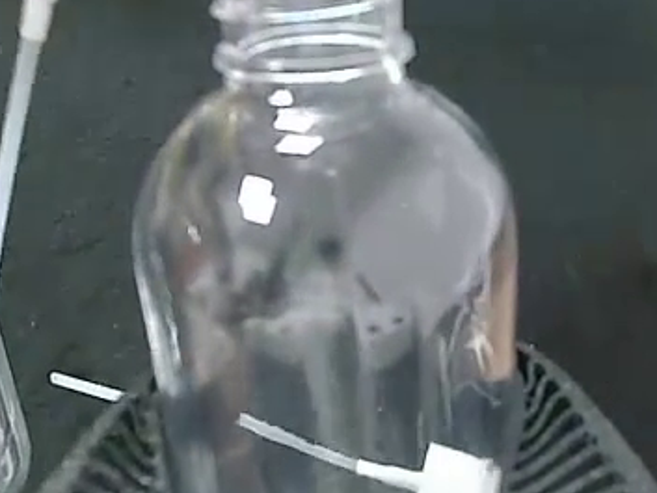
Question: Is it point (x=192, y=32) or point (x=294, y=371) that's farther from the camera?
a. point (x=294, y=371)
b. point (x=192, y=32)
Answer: b

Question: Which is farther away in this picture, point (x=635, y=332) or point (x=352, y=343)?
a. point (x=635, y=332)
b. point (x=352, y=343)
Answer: a

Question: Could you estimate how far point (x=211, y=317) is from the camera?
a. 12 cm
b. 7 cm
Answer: a

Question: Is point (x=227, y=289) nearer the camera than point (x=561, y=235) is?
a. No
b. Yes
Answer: b

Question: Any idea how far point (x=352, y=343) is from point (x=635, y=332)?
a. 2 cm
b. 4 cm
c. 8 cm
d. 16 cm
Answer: d

